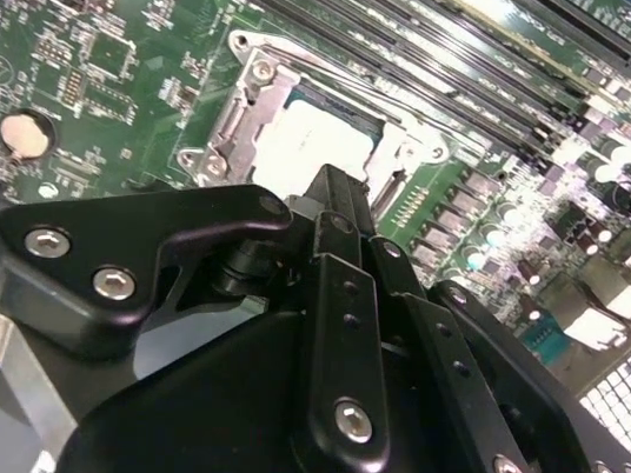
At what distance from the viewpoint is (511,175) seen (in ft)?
0.694

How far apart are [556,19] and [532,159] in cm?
5.4

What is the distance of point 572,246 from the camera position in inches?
9.04

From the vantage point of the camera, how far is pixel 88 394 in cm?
6.6

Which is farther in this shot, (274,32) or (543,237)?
(543,237)

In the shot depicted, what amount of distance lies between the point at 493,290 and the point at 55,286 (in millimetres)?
221

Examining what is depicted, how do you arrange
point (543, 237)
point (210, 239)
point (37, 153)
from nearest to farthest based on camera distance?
point (210, 239) < point (37, 153) < point (543, 237)

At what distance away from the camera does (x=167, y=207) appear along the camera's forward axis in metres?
0.093

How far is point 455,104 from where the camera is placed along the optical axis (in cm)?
19.4

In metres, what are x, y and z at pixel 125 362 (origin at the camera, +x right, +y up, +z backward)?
(-0.030, -0.020, -0.073)

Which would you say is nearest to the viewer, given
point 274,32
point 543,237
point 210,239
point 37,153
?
point 210,239

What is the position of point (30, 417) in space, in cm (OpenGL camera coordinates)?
(-4.3, -2.7, -7.0)

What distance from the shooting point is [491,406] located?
81 mm

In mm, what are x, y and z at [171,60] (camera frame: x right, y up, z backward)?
(-59, 72, -187)

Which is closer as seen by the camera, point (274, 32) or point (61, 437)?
point (61, 437)

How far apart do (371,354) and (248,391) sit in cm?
2.1

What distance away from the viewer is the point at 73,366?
68 millimetres

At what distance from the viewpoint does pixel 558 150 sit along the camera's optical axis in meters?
0.187

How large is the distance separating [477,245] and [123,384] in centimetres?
19.3

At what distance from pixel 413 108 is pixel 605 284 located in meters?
0.122

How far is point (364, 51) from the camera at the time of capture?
0.183 metres

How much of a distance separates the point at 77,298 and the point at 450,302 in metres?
0.086

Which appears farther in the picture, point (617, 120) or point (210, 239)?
point (617, 120)
